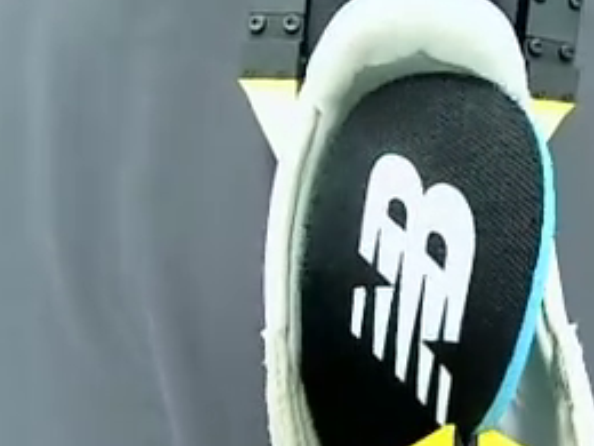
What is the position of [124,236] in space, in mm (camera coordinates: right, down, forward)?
(-84, 5, 221)

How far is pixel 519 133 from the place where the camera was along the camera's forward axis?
0.089m

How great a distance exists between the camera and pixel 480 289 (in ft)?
0.312

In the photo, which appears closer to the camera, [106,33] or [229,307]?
[229,307]

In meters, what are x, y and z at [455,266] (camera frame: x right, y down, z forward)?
(0.034, 0.009, 0.098)

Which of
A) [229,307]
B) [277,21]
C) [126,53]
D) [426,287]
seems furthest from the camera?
[126,53]

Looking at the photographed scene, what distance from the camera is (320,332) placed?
11.6 centimetres

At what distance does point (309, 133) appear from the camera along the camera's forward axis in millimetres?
115

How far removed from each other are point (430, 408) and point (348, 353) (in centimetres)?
2.3

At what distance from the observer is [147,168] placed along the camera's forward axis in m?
0.221

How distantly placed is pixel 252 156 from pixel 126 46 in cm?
9.7

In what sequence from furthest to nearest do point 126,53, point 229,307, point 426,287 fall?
point 126,53, point 229,307, point 426,287

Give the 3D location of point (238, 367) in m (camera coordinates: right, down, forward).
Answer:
(-0.028, 0.062, 0.207)

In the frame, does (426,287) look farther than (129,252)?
No

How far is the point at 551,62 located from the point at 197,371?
0.193 m

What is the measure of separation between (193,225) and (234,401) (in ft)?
0.259

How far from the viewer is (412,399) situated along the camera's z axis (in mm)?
105

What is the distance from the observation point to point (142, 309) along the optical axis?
0.713 feet

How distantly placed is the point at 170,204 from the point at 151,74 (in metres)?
0.065

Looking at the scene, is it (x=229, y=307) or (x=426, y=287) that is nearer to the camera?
(x=426, y=287)

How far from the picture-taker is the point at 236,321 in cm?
20.8

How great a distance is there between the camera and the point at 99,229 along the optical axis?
0.736 feet

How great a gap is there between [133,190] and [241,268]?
0.066 meters
